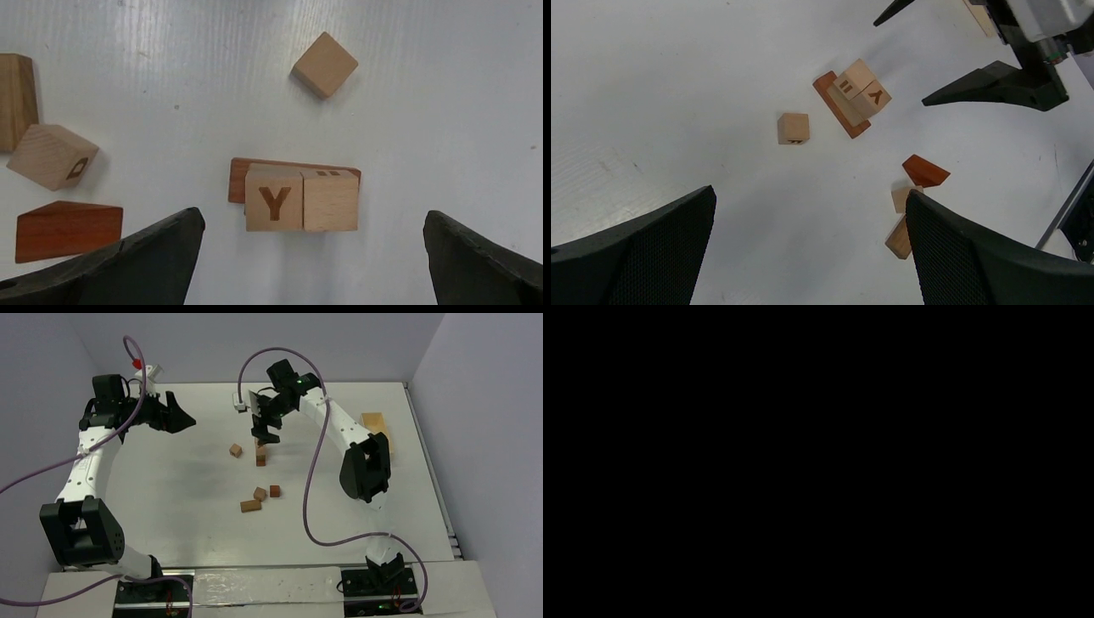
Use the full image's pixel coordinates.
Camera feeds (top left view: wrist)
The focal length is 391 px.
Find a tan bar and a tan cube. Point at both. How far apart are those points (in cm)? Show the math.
Tan bar: at (17, 101), depth ≈ 23.7 cm
Tan cube: at (52, 155), depth ≈ 22.9 cm
Gap across the image ≈ 4.3 cm
Depth gap = 23.7 - 22.9 = 0.8 cm
Straight-line distance = √(gap across the image² + depth gap²) = √(4.3² + 0.8²) = 4.4 cm
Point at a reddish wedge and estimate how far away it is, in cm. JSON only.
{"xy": [68, 230], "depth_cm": 24.0}
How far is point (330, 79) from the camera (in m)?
0.247
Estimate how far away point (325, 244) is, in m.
0.290
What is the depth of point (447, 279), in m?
0.121
